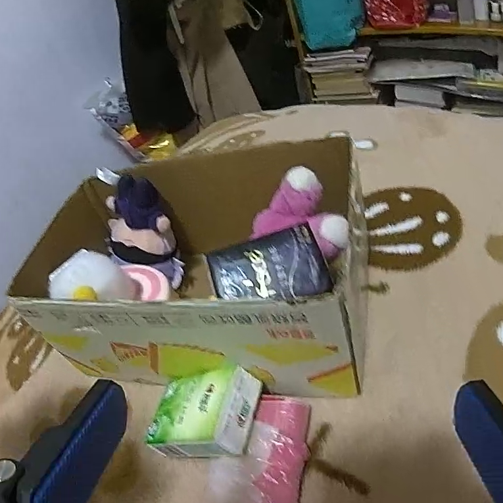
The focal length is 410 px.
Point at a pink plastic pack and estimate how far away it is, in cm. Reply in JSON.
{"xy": [257, 497], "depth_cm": 20.0}
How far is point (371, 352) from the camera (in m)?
0.276
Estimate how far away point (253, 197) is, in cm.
32.1
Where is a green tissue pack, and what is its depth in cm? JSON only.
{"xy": [204, 411], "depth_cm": 21.8}
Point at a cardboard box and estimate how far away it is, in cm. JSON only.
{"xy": [227, 339], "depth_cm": 21.8}
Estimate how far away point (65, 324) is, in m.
0.242
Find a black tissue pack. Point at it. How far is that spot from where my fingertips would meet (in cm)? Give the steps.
Where the fingertips would meet: pixel (294, 381), depth ≈ 12.9 cm
Black tissue pack: pixel (270, 267), depth ≈ 22.3 cm
Forward = object depth − fingertip depth = 22.3 − 12.9 = 9.4 cm
Right of the fingertips ≈ -1.2 cm
Down from the fingertips ≈ -3.8 cm
Total distance = √(forward² + right² + down²) = √(9.4² + (-1.2)² + (-3.8)²) = 10.2 cm
